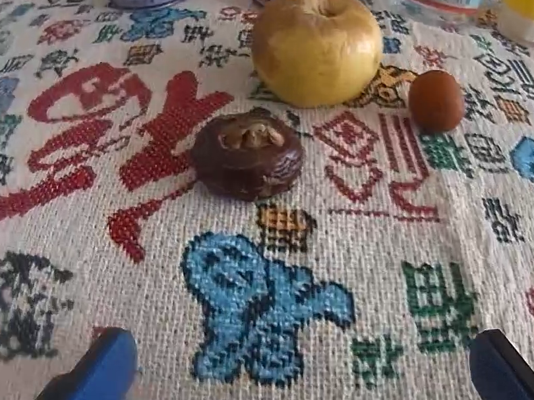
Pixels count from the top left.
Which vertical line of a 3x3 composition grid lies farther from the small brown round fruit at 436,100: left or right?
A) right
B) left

B

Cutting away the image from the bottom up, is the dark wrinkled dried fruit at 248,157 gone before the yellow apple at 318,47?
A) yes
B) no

A

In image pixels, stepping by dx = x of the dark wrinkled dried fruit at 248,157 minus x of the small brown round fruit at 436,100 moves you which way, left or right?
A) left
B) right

A

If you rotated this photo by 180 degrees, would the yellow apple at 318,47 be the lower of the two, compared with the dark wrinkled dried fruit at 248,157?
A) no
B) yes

B

